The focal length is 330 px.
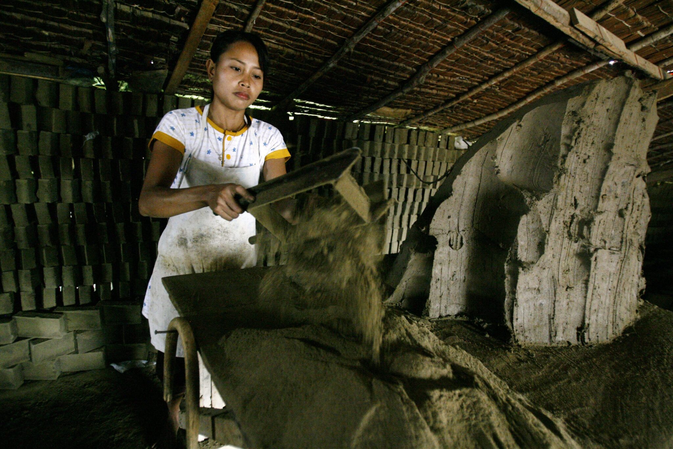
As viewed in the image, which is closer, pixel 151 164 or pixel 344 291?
pixel 344 291

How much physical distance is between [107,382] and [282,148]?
2589 mm

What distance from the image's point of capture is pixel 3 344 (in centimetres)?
258

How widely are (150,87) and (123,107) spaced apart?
26 cm

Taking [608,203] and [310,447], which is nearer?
[310,447]

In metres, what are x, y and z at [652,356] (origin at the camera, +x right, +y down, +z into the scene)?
(1.36, 0.56, 1.41)

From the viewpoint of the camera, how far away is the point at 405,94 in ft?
11.0

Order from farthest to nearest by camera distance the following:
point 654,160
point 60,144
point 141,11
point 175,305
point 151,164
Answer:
point 654,160
point 60,144
point 141,11
point 151,164
point 175,305

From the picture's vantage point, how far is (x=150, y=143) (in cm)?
165

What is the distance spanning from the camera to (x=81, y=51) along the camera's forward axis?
2258 millimetres

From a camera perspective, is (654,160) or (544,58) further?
(654,160)

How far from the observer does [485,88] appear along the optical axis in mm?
3344

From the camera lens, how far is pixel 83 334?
287 cm

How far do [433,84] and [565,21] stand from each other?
114 centimetres

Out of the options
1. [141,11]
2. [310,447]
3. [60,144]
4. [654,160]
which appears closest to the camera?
[310,447]

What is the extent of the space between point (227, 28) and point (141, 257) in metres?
2.02

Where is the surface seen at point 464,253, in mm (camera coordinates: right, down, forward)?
(641, 147, 1640)

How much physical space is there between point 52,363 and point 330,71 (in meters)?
3.46

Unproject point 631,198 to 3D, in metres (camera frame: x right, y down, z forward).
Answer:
(1.44, -0.13, 1.60)

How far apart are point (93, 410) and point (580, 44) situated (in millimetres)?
4707

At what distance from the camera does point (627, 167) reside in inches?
61.5

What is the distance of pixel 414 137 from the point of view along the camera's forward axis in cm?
427

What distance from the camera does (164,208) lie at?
4.83 feet
